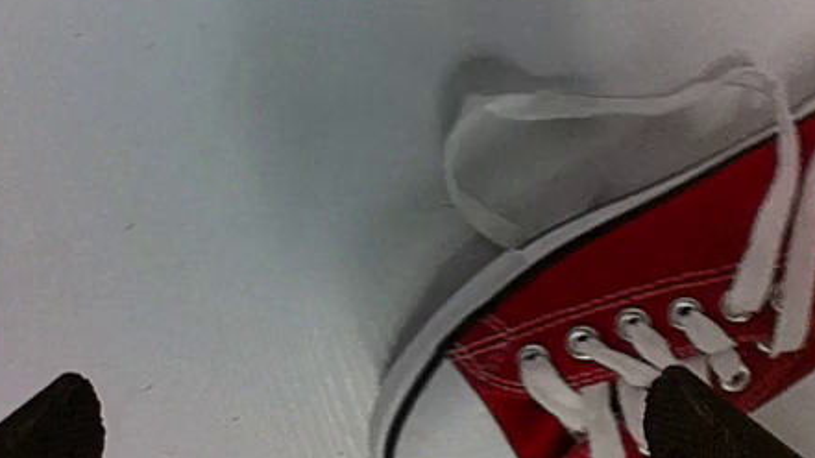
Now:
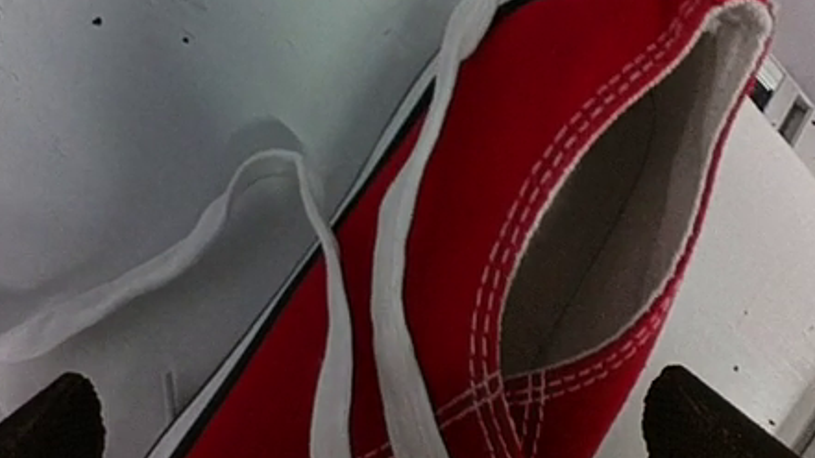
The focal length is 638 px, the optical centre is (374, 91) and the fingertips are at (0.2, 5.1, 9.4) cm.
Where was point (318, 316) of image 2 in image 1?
[769, 170]
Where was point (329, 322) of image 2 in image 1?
[781, 169]
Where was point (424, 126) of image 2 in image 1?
out of view
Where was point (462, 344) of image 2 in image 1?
out of view
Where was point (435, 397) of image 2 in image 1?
out of view
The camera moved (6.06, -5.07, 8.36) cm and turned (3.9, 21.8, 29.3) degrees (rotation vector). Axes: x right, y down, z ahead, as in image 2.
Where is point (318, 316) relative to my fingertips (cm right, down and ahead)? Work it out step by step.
Same point in image 1: (769, 170)
Lens distortion: too large to triangulate
Depth by eye ≈ 11.8 cm
Right of the camera ≈ -1.1 cm
Down from the camera ≈ 4.4 cm
Offset = (right, down, depth) − fingertips = (-1.1, 4.4, 11.8) − (0.2, 5.1, 9.4) = (-1.3, -0.7, 2.4) cm
Between the fingers? no
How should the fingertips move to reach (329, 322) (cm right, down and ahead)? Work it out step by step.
Same point in image 1: (781, 169)
Lens distortion: too large to triangulate
Depth by eye ≈ 11.1 cm
Right of the camera ≈ -0.8 cm
Down from the camera ≈ 4.2 cm
Offset = (right, down, depth) − fingertips = (-0.8, 4.2, 11.1) − (0.2, 5.1, 9.4) = (-1.0, -0.9, 1.7) cm
Between the fingers? no
